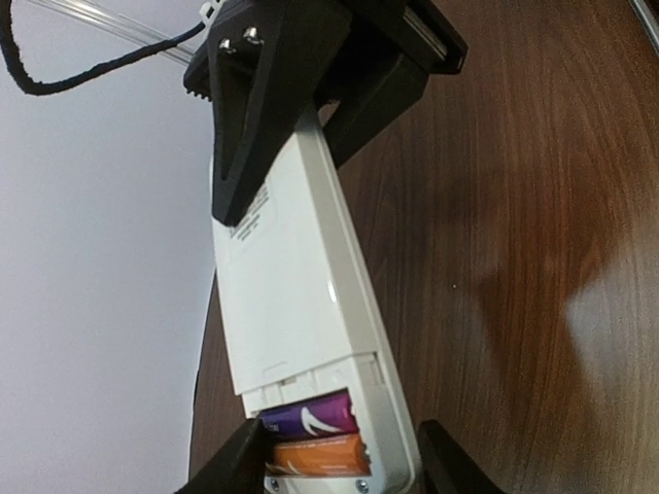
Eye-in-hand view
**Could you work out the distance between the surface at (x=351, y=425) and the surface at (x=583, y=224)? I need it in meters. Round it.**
Roughly 0.22 meters in a straight line.

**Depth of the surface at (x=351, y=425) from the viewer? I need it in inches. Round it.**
It's 3 inches away.

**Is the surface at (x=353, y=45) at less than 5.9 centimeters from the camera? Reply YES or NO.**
NO

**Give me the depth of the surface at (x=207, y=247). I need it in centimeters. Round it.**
Roughly 67 centimeters.

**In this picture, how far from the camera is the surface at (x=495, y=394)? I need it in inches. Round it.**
About 8 inches from the camera.

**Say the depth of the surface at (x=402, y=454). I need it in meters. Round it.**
Approximately 0.07 meters.

